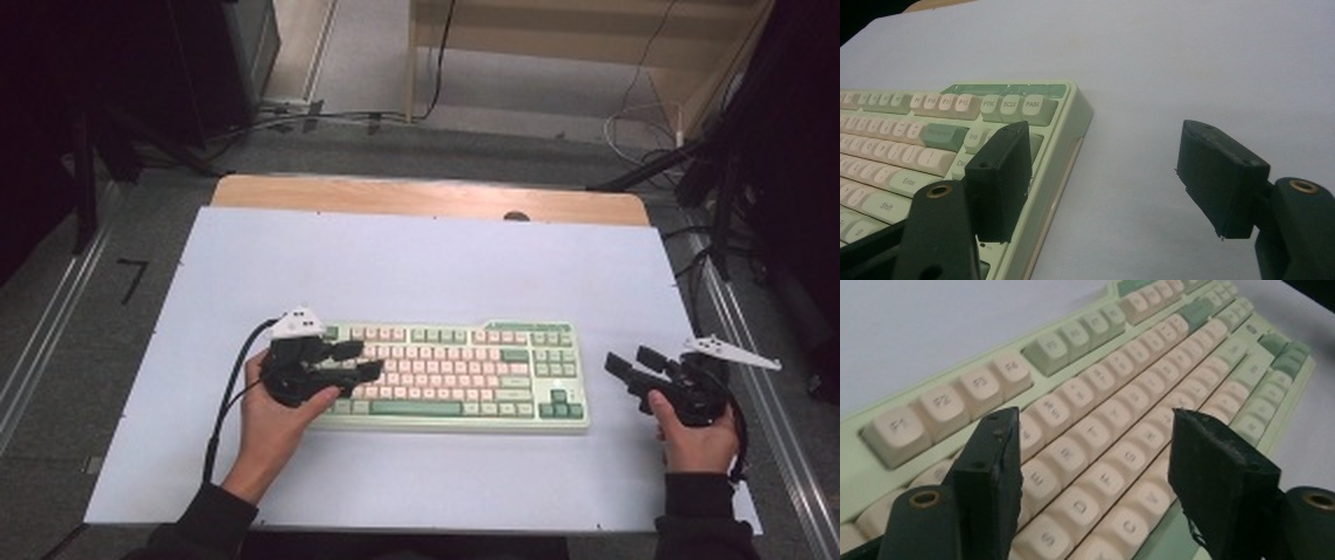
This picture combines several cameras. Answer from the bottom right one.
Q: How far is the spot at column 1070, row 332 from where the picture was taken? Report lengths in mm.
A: 192 millimetres.
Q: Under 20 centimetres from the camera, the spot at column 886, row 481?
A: Yes.
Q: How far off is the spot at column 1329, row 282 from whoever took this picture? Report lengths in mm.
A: 464 millimetres.
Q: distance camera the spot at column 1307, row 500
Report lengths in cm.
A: 7.1 centimetres.
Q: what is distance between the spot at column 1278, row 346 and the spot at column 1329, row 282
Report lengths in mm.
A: 241 millimetres.
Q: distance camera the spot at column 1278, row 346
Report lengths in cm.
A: 29.8 centimetres.
